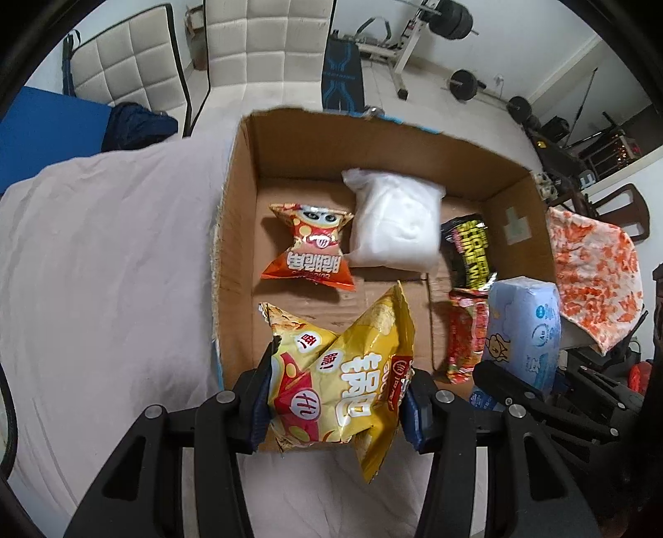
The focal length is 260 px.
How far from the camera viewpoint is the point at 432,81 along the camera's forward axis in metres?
1.45

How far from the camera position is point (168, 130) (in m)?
0.54

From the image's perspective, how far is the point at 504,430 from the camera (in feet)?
0.19

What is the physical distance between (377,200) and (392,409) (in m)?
0.19

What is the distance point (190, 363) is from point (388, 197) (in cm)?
25.8

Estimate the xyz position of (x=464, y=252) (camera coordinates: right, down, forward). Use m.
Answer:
(0.154, -0.033, 0.270)

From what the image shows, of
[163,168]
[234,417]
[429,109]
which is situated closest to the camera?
[234,417]

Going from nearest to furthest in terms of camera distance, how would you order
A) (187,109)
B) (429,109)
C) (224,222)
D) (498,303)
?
(498,303) < (224,222) < (187,109) < (429,109)

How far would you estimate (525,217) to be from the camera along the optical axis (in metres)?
0.24

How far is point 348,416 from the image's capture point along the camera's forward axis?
0.08m

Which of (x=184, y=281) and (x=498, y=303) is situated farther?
(x=184, y=281)

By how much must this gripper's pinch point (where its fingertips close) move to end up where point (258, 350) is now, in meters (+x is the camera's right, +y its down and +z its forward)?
(-0.073, 0.033, 0.104)

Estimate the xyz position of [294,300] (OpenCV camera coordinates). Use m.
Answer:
(-0.039, 0.019, 0.251)

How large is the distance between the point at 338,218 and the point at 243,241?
0.09m

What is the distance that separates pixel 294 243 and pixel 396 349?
13.9cm

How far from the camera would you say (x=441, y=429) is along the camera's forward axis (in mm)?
66

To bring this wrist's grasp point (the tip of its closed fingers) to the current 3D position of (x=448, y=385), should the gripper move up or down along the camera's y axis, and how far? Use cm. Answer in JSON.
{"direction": "down", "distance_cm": 7.5}

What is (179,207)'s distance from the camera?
9.63 inches

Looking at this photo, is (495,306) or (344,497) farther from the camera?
(344,497)

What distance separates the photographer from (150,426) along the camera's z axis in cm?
5.4

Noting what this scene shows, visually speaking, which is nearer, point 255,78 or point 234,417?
point 234,417

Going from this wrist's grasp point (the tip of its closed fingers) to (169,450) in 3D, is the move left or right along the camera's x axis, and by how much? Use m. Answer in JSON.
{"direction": "left", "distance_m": 0.051}

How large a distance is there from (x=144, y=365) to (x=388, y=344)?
0.26 m

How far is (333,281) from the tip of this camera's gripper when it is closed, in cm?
10.1

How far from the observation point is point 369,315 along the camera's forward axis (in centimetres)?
9.6

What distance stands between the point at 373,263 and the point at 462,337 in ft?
0.43

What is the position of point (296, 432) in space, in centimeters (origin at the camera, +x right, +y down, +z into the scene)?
(-1.4, 5.7, 8.3)
